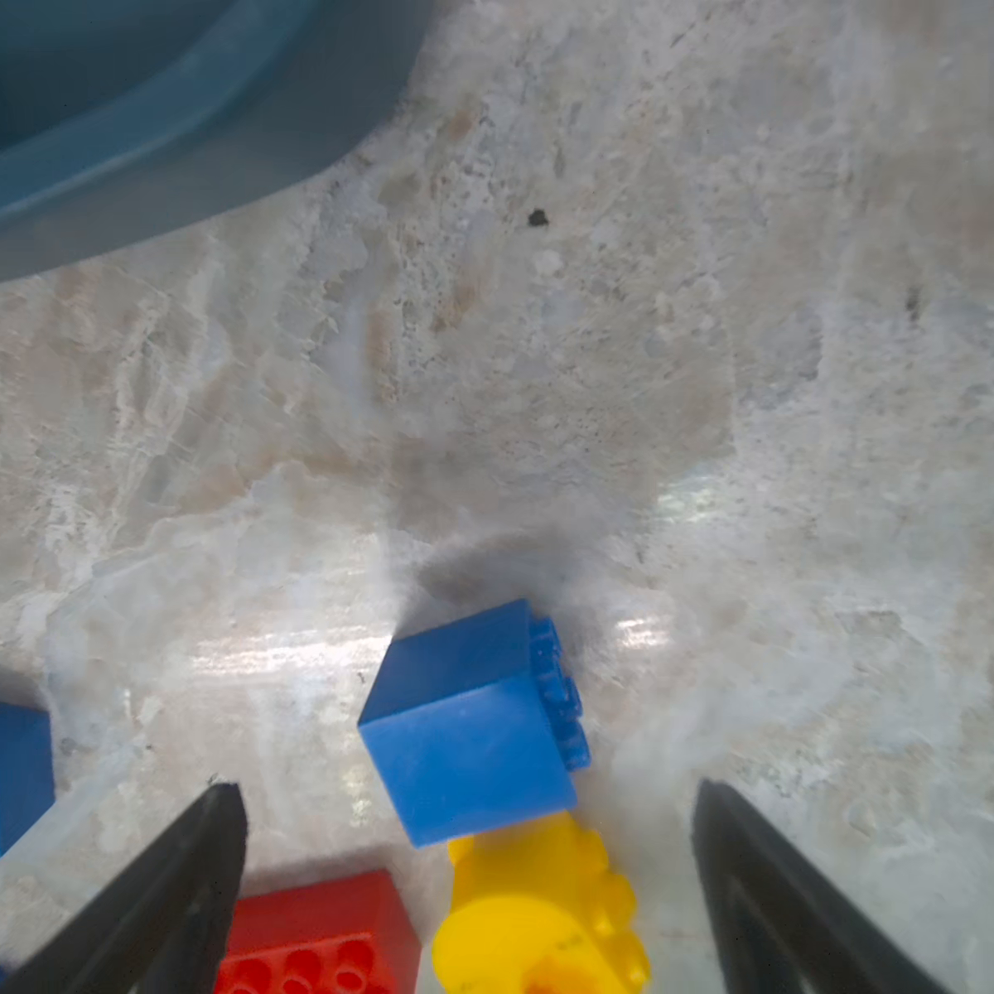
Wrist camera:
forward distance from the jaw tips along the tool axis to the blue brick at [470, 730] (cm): 2
